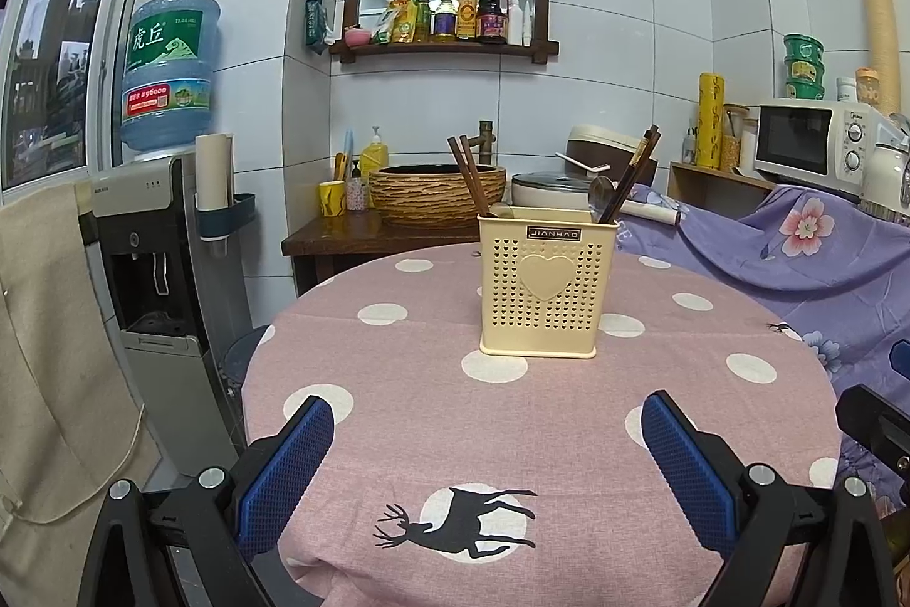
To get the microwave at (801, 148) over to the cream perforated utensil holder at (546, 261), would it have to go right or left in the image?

Left

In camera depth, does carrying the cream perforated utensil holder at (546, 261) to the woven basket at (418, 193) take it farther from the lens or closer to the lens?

Farther

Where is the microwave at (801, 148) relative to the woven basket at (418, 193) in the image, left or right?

Right

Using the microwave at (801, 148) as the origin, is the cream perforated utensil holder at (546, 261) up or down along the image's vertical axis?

Down

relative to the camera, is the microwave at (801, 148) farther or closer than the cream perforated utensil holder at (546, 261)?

Farther

